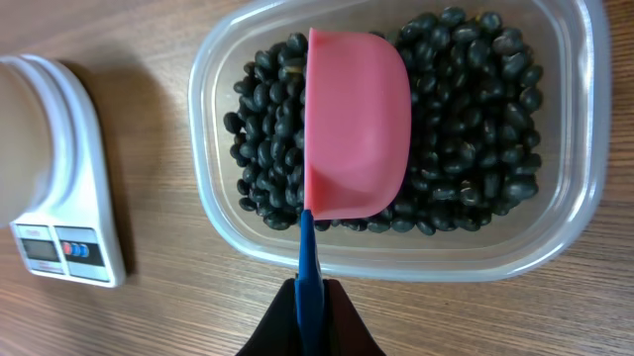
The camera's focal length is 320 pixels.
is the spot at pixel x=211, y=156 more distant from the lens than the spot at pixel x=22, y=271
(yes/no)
No
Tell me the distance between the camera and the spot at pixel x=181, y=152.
The distance from the camera to the spot at pixel x=181, y=152 is 26.2cm.
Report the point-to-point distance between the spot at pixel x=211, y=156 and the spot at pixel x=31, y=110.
As the crow flies, the spot at pixel x=211, y=156 to the spot at pixel x=31, y=110 is 19.3cm.
